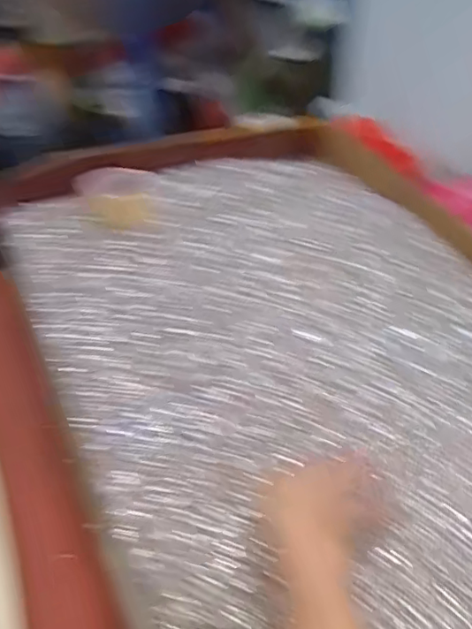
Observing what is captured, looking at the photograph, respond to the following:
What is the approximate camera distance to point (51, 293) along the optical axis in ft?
2.662

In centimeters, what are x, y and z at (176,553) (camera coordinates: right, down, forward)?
(-5.4, 22.1, 50.7)

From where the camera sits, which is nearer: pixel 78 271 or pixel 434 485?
pixel 434 485

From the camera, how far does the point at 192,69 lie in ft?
9.103

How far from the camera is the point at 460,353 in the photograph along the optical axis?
0.687 m

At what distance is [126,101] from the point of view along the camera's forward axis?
2.316 metres

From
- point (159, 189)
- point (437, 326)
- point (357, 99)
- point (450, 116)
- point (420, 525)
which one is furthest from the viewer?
point (357, 99)

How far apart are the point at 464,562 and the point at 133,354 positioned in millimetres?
443

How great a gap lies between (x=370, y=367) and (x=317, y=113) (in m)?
0.737

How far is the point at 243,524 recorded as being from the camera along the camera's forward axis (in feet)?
1.722

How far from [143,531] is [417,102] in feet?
3.848

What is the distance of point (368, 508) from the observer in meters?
0.520

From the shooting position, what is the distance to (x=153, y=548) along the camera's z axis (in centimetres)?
51.1

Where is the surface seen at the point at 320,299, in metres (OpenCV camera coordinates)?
(0.120, -0.019, 0.769)

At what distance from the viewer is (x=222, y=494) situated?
21.68 inches

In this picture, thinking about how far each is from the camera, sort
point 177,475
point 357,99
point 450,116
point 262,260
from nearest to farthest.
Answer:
1. point 177,475
2. point 262,260
3. point 450,116
4. point 357,99

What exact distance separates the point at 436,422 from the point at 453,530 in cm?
13.9

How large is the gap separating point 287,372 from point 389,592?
290 millimetres

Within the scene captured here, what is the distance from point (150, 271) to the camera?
2.798ft

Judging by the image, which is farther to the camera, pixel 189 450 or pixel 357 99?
pixel 357 99

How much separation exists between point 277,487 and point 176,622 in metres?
0.156

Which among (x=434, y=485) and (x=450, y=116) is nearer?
(x=434, y=485)

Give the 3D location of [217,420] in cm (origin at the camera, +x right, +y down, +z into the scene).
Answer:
(-1.8, 12.1, 62.4)
